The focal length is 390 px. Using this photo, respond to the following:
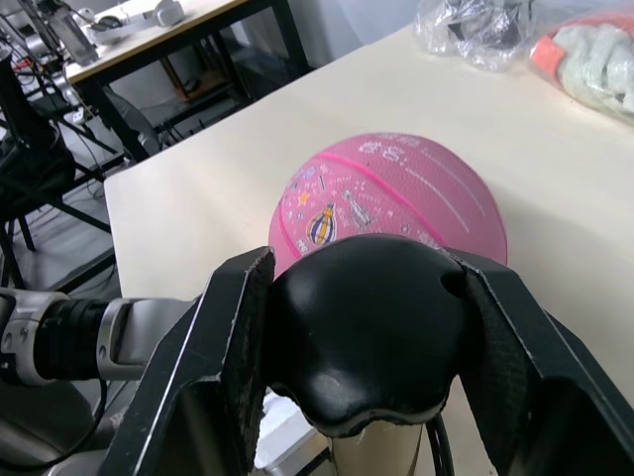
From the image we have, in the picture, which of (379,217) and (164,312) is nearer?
(379,217)

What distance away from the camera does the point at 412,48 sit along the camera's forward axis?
0.76m

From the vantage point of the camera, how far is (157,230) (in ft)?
1.88

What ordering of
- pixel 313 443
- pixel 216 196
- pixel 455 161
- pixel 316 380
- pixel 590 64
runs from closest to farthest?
1. pixel 316 380
2. pixel 313 443
3. pixel 455 161
4. pixel 590 64
5. pixel 216 196

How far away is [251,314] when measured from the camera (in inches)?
2.87

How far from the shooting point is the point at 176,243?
1.764 ft

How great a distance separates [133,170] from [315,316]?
2.525 ft

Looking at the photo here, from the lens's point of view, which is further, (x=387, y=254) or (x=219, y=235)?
(x=219, y=235)

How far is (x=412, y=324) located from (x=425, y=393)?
0.038 feet

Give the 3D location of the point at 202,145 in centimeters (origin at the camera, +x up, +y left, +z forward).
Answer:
(16.5, 21.5, 72.6)

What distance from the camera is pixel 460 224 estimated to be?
23.1 cm

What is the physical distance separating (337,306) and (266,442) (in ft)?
0.52

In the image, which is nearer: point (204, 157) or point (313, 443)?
point (313, 443)

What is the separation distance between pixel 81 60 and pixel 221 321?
1.57 m

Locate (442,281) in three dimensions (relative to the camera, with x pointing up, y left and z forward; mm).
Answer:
(-9, -25, 78)

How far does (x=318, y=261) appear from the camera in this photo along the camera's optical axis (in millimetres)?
83

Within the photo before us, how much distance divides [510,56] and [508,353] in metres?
0.64

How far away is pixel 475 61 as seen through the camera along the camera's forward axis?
62.5 cm

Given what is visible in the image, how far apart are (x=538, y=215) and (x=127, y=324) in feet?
1.28

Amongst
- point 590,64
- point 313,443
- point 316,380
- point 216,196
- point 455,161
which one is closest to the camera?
point 316,380

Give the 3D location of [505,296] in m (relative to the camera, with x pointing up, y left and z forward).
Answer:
(-0.011, -0.034, 0.070)

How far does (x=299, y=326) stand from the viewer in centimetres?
7.3

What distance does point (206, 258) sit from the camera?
497mm
